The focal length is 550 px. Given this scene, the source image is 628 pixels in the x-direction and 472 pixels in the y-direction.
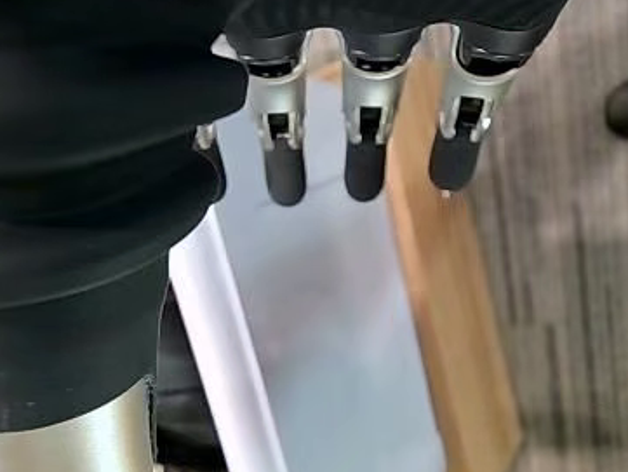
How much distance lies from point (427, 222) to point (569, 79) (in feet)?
0.747

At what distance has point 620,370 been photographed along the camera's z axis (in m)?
0.635

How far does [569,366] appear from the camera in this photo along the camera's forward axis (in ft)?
2.193

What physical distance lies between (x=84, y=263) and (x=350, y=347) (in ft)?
1.182

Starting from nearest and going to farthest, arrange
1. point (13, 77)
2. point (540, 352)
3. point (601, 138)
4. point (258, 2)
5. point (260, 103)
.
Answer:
1. point (13, 77)
2. point (258, 2)
3. point (260, 103)
4. point (601, 138)
5. point (540, 352)

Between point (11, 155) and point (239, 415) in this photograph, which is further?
point (239, 415)

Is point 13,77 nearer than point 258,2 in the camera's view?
Yes

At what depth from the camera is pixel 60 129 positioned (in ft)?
0.174

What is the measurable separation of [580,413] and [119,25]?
0.758 meters

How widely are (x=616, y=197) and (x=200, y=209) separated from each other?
63.9cm

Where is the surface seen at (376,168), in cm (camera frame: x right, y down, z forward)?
(2.1, -2.3, 18.9)

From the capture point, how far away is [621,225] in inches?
23.91

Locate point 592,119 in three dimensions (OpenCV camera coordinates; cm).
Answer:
(30.6, -12.7, 60.6)

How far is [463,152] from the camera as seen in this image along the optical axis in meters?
0.168

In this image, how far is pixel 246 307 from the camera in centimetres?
30.9

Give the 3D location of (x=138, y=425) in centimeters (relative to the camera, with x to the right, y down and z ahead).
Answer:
(-3.0, 3.2, 9.1)

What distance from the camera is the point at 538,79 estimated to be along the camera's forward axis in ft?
2.066

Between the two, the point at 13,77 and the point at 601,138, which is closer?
the point at 13,77

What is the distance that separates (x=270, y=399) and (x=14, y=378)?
0.250 meters

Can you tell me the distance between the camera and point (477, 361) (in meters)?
0.629

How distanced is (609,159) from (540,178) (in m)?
0.075

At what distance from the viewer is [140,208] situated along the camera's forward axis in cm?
6.6

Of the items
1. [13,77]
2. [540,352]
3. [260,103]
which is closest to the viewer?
[13,77]
